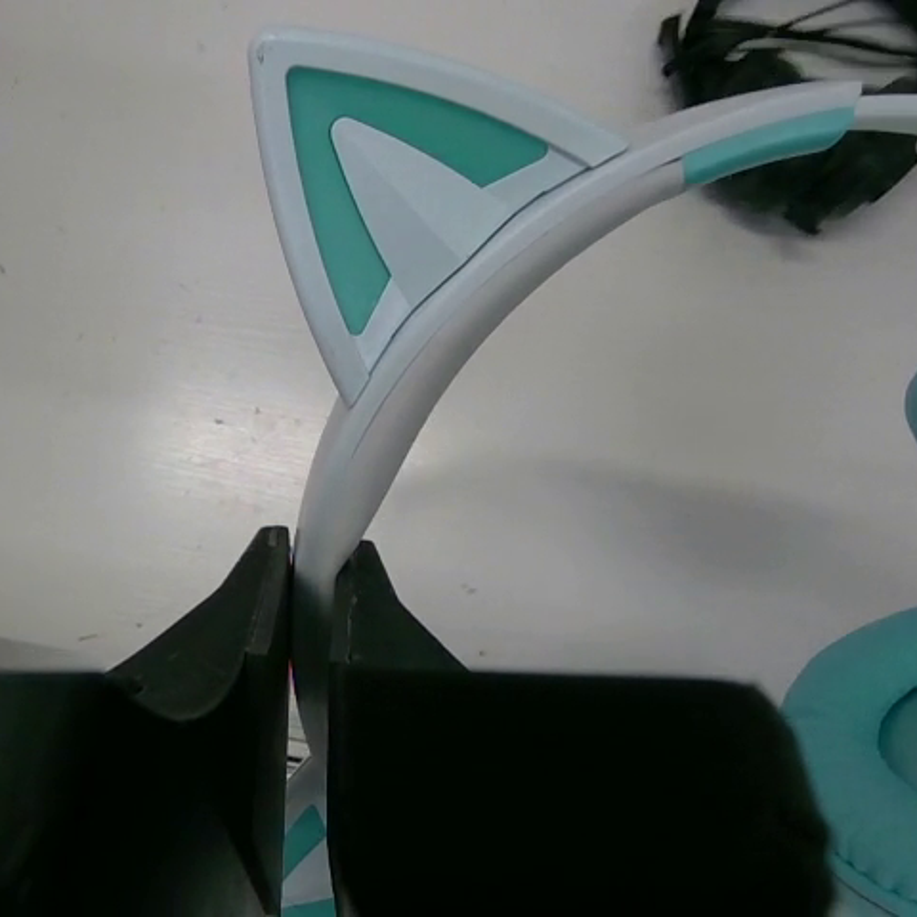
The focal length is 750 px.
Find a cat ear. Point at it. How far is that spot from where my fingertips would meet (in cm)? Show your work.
Where the fingertips would meet: pixel (319, 549), depth ≈ 14.9 cm
Cat ear: pixel (398, 153), depth ≈ 10.5 cm
Ahead = object depth - fingertip depth = 10.5 - 14.9 = -4.4 cm
Right of the fingertips ≈ 1.3 cm
Down from the fingertips ≈ -6.0 cm
Total distance = √(ahead² + right² + down²) = √((-4.4)² + 1.3² + (-6.0)²) = 7.6 cm
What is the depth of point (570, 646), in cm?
45.8
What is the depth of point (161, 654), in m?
0.09
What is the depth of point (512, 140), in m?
0.10
